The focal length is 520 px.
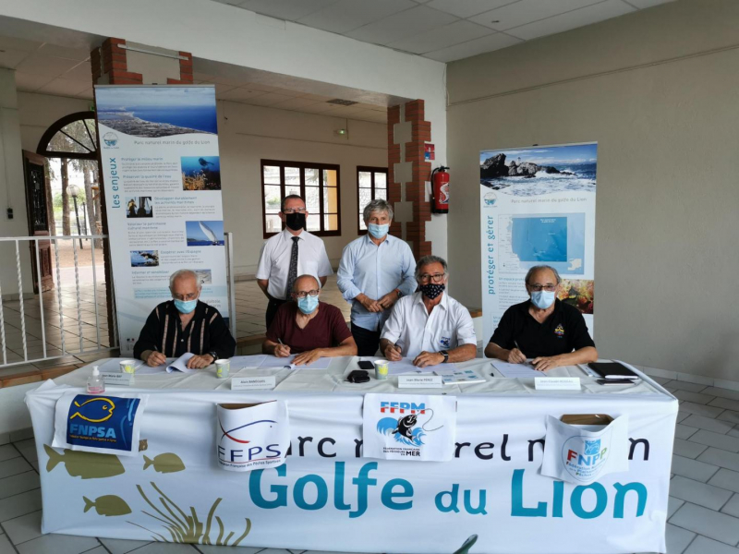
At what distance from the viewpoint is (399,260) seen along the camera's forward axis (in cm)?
346

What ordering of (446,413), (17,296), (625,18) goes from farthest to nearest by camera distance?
(17,296) > (625,18) > (446,413)

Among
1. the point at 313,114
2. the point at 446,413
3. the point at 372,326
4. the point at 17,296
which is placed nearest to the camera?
the point at 446,413

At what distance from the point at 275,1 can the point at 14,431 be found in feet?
12.0

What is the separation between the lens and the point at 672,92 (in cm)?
430

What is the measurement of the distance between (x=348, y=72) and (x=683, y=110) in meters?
2.99

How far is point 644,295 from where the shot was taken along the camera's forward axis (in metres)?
4.60

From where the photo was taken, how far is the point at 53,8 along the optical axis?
11.3 feet

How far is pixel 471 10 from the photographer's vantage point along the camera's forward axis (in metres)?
4.39

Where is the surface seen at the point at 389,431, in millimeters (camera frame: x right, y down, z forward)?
(77, 602, 2018)

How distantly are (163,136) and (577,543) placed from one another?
336 cm

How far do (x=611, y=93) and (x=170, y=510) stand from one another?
471 centimetres

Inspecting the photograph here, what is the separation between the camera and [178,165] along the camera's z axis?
3.58m

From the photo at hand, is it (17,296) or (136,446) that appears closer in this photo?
(136,446)

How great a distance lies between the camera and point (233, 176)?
360 inches

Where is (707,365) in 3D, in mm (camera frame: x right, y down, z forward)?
(2788, 728, 4285)

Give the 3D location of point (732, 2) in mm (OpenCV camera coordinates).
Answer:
(2728, -2068, 3904)

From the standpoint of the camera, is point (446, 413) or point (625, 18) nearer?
point (446, 413)

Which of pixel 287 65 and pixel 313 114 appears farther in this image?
pixel 313 114

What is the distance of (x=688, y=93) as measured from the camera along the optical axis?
4211 mm

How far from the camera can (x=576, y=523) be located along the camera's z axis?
202cm

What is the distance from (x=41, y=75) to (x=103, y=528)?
6.73 meters

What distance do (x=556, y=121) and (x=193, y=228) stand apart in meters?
3.58
